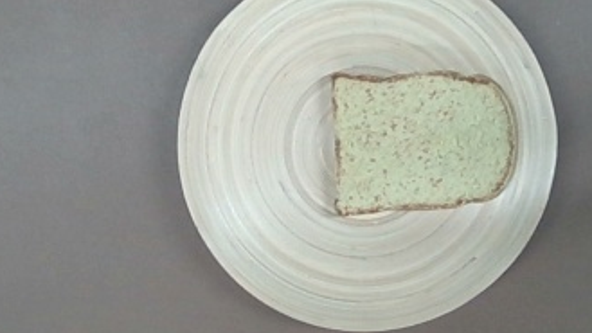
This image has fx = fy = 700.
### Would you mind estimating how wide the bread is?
The bread measures 14.3 centimeters across.

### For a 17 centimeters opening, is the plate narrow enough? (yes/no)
no

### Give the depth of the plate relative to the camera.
From the viewpoint of this photo, the plate is 56.2 centimeters away.

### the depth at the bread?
In camera coordinates, the bread has a depth of 56.4 centimeters.

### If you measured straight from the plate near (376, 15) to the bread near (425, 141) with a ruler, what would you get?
Between the plate near (376, 15) and the bread near (425, 141), the distance is 10.9 centimeters.

